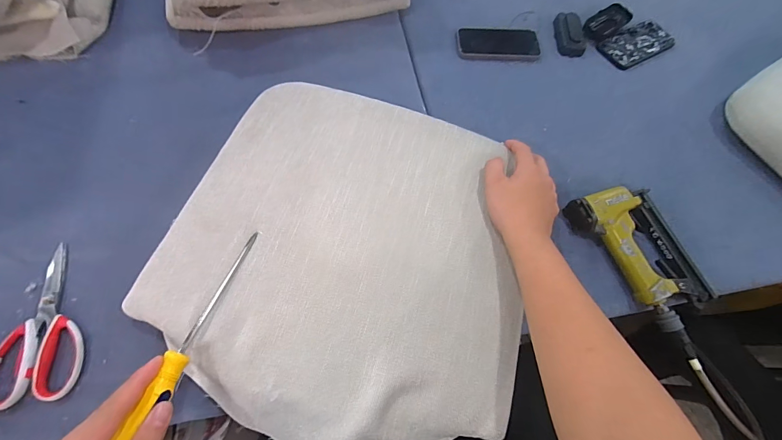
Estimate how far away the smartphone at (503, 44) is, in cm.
65.9
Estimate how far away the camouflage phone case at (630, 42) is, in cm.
67.3
